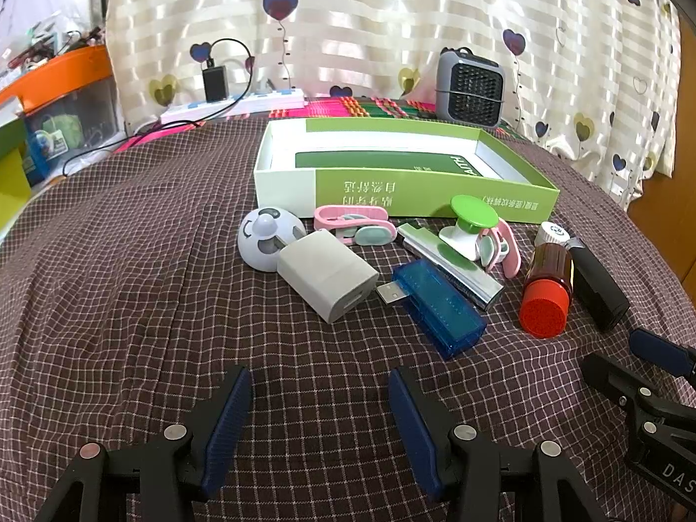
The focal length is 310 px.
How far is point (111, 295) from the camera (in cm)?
15.4
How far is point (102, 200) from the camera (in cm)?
23.2
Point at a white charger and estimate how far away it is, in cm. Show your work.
Position in the image: (326, 273)
Edges: (295, 240), (358, 303)
Size in the image = √((358 − 295)² + (303 − 240)²) = 89 px
Physical size ≈ 4.3 cm
Depth = focal length × physical size ÷ size in the image = 310 × 4.3 ÷ 89 = 15.0 cm
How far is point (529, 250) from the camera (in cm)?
18.4
